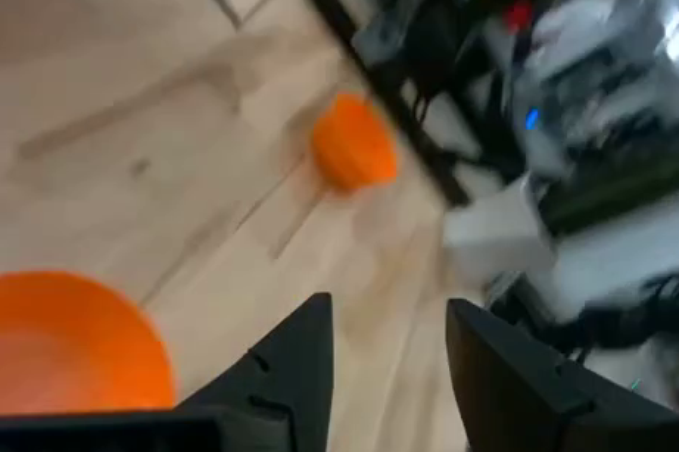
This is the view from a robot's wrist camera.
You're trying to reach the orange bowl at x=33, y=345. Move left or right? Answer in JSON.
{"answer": "left"}
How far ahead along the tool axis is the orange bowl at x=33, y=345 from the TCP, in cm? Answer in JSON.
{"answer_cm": 9.7}
